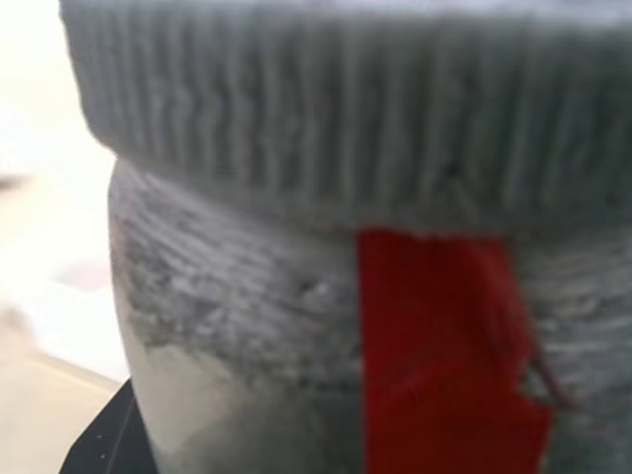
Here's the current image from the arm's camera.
pixel (541,340) depth (from camera): 0.057 m
direct distance pixel (542,386)–pixel (481,136): 0.025 m
pixel (558,8) distance from pixel (290,195): 0.027 m
pixel (386,136) observed depth: 0.052 m
depth of pixel (386,211): 0.055 m
sensor-to-pixel (481,136) distance: 0.051 m
pixel (290,195) camera range: 0.056 m
